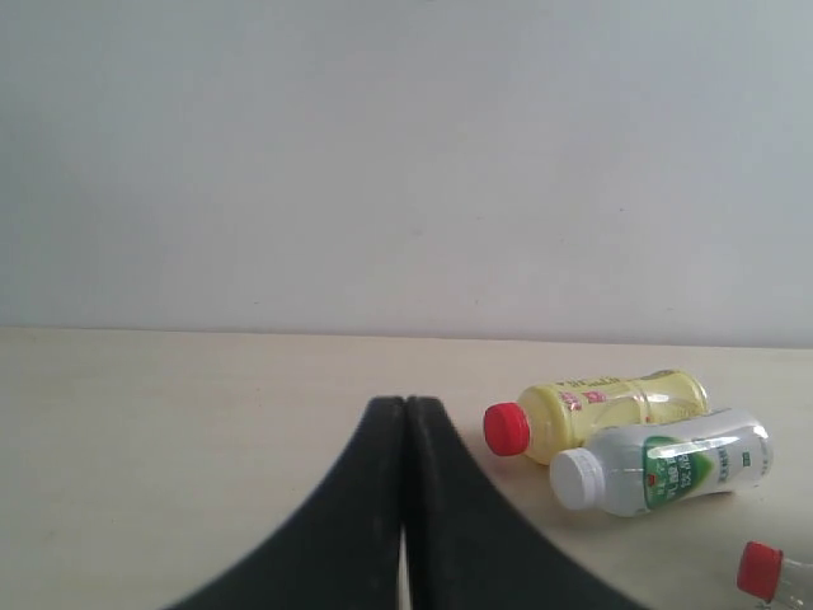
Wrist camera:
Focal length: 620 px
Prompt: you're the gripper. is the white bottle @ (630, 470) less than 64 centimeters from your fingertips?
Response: Yes

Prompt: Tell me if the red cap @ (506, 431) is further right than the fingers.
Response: Yes

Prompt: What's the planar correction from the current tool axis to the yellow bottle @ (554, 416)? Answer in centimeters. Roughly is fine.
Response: right: 12, down: 20

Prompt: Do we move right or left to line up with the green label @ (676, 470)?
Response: right

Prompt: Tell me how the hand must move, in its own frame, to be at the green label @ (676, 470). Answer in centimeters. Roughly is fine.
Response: right: 19, down: 21, forward: 27

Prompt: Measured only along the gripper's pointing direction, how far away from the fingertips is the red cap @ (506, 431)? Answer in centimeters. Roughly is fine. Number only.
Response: 32

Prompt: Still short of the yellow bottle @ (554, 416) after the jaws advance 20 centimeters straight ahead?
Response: Yes

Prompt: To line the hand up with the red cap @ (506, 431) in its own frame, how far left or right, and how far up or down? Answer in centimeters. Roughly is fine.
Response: right: 8, down: 21

